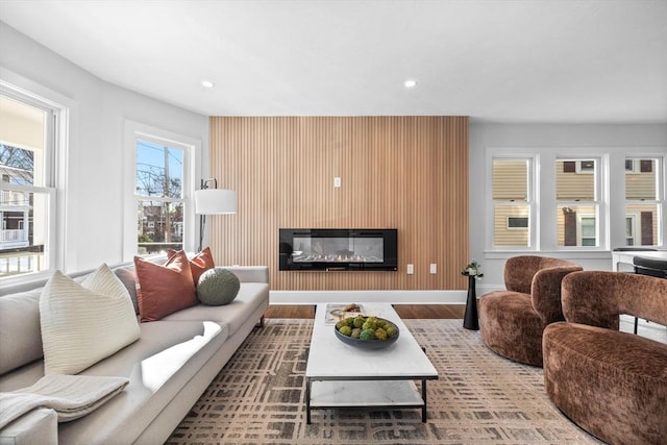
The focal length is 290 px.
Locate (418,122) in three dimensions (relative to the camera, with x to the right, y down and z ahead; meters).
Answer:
(1.10, -1.30, 3.77)

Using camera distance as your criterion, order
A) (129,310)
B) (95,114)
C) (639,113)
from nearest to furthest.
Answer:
(129,310) → (95,114) → (639,113)

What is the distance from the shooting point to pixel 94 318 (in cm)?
134

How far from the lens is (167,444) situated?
1408mm

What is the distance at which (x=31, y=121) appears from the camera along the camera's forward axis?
2230 millimetres

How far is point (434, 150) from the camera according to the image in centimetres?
378

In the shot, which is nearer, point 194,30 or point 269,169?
point 194,30

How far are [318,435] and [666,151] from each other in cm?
584

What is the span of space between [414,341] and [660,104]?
4.25 meters

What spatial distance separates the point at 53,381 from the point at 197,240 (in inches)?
110

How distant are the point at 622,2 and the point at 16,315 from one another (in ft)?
11.9

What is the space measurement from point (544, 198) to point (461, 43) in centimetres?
295

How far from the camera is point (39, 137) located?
229 centimetres

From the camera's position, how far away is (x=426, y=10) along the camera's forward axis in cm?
184

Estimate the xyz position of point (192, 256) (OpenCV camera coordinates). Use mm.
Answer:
(-1303, 317, 2684)

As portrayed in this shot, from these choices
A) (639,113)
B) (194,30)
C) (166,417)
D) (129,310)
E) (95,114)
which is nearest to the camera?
(166,417)

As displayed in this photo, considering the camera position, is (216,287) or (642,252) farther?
(642,252)

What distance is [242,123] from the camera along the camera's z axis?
3.79 meters

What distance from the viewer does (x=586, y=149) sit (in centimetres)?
411

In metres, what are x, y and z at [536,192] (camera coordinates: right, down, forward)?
(2.87, -0.43, 4.12)

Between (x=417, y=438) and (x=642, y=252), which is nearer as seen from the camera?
(x=417, y=438)

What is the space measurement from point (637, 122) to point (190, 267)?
5.89 metres

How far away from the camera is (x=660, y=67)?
8.29 ft
